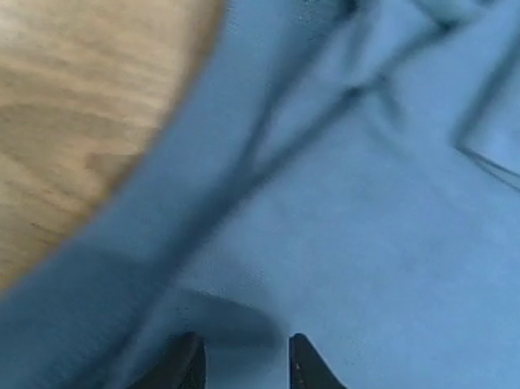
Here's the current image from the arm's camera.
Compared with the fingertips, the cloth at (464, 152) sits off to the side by 5.8 centimetres to the right.
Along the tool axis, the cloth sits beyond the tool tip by 4.8 centimetres.
